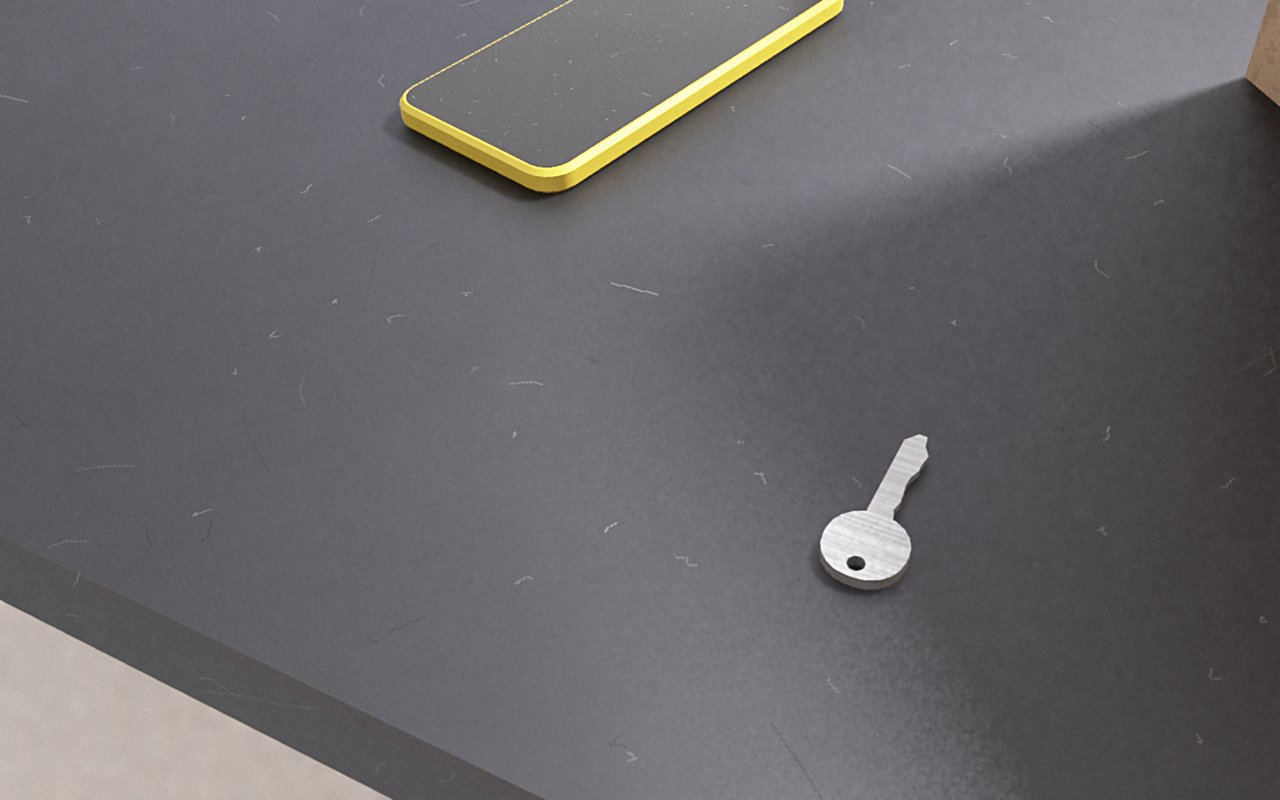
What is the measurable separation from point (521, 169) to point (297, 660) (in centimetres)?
16.4

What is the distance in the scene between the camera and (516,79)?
403 mm

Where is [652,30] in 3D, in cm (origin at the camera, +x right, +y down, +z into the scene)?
(0.4, -11.9, 42.1)

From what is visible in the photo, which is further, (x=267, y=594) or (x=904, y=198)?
(x=904, y=198)

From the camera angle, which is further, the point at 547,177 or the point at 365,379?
the point at 547,177

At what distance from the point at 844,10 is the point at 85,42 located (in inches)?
10.24

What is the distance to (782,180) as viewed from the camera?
37.2 cm

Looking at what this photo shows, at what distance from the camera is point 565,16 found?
431 mm

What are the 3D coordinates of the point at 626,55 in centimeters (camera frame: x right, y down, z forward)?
(-0.4, -10.8, 41.1)

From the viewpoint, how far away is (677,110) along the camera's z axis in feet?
1.292

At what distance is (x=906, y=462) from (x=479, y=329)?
0.370ft

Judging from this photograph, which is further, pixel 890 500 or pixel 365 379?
pixel 365 379

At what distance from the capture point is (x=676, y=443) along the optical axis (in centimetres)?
29.9

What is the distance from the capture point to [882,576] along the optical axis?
10.42 inches

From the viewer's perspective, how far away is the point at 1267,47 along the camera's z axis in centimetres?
38.9

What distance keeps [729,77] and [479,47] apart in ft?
0.288

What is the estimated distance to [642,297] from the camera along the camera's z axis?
337mm

